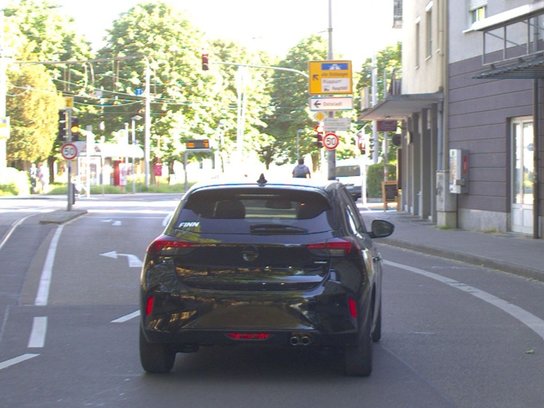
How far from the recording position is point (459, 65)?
39.4 meters

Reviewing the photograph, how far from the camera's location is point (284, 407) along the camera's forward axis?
10456 mm

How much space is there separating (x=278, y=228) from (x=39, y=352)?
334 centimetres

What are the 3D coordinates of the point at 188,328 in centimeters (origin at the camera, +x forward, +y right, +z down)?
(1097, -56, 84)

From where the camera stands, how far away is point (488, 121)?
36779mm

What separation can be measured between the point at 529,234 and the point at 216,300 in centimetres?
2325

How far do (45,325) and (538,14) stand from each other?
14.7 metres

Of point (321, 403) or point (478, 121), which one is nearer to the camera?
point (321, 403)

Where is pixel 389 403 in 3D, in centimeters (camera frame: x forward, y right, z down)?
(1068, 78, 132)

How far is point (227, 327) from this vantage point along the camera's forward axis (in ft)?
35.6

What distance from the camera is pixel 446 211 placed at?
46.2 metres

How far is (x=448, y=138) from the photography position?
4268cm

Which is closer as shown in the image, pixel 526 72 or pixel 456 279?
pixel 456 279

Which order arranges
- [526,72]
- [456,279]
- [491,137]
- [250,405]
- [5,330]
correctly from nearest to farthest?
[250,405]
[5,330]
[456,279]
[526,72]
[491,137]

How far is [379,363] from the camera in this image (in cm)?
1117

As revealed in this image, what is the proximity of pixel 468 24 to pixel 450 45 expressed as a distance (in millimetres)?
3538

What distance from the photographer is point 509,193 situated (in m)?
35.1

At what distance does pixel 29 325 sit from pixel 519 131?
2000 centimetres

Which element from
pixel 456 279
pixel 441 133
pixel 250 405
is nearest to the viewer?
pixel 250 405

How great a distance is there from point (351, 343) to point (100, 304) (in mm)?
8017

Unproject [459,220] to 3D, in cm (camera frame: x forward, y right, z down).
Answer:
(3819, 447, 40)

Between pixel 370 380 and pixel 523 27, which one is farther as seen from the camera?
pixel 523 27

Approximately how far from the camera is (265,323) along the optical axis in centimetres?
1087
